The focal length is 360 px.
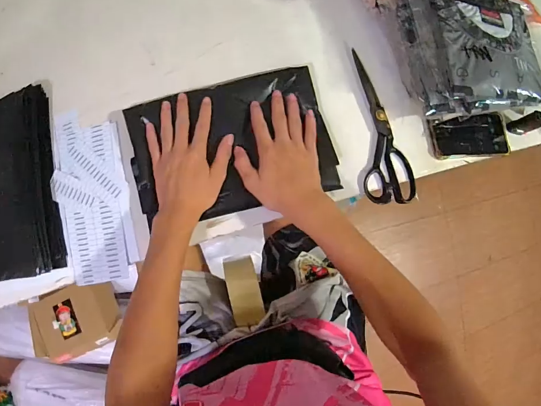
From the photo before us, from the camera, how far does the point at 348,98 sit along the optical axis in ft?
1.693

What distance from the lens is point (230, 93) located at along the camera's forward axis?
484 millimetres

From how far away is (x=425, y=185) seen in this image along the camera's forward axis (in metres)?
1.450

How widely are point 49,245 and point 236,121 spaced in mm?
323

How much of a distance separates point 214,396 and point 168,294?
12.8 centimetres

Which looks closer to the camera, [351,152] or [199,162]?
[199,162]

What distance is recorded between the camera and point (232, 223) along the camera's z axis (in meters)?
0.483

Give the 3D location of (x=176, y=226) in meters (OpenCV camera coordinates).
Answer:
(-0.114, 0.027, 0.419)

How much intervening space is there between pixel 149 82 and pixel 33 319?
99.8 cm

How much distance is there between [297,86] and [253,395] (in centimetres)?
40.9

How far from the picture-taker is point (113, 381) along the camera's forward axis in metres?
0.291

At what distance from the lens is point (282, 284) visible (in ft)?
1.791

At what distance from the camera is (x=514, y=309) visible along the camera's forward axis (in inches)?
51.86

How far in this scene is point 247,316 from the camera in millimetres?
513

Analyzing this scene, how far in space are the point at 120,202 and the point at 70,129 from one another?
15.0cm

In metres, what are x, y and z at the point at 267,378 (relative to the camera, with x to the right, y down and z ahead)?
(-0.001, 0.195, 0.361)

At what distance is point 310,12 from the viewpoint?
0.522 m

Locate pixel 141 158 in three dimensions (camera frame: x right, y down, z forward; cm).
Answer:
(-17.4, -6.4, 46.1)

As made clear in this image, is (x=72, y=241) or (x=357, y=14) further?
(x=357, y=14)

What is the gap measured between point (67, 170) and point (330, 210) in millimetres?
383
